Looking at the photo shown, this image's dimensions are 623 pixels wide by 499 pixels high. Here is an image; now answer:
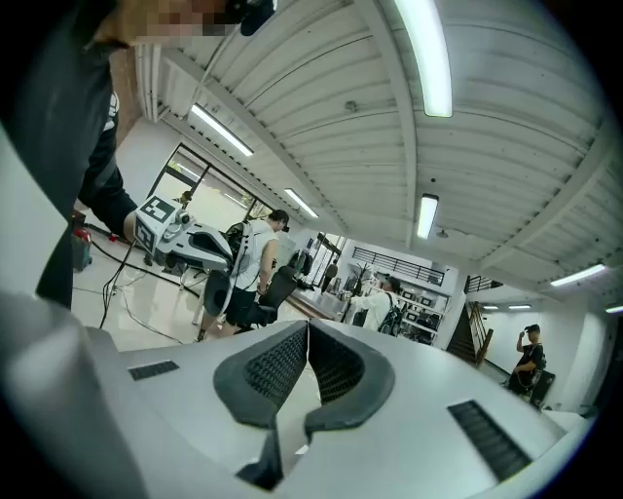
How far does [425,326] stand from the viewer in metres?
2.438

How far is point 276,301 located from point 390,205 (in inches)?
99.47

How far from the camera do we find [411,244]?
344.3cm

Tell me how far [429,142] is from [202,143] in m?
3.897

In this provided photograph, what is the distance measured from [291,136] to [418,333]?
4.579 m

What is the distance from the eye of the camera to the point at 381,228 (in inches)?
139.35

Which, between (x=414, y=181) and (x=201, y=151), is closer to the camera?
(x=414, y=181)

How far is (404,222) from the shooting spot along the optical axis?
2757mm

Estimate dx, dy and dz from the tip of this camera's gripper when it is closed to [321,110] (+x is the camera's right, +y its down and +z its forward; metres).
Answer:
(0.159, -1.574, 1.192)

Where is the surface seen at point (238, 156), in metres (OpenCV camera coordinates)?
(-1.530, -2.007, 2.804)

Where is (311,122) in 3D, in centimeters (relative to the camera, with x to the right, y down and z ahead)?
(4.8, -154.2, 151.0)

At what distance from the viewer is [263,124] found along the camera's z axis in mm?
1762

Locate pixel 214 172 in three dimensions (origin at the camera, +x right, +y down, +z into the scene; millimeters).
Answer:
(-2231, -1769, 2974)

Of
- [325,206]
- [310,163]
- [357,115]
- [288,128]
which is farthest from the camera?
[325,206]

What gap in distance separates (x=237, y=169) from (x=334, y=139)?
8.497 ft

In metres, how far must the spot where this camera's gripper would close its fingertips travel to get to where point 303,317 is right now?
3.862

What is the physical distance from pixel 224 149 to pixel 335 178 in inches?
100.23

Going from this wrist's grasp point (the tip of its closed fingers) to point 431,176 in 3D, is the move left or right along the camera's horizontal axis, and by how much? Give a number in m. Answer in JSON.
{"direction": "right", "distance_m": 1.577}

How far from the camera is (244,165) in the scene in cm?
311.9

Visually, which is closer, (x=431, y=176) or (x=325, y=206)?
(x=431, y=176)

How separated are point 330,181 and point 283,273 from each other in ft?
6.118

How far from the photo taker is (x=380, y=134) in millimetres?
1298

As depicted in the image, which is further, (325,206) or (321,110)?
(325,206)

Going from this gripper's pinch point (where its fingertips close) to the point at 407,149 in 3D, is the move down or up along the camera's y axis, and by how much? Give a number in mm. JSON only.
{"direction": "up", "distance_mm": 1018}

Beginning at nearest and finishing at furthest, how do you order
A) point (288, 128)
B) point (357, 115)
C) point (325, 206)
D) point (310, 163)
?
point (357, 115), point (288, 128), point (310, 163), point (325, 206)

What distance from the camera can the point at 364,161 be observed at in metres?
1.798

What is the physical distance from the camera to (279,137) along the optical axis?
1.972 metres
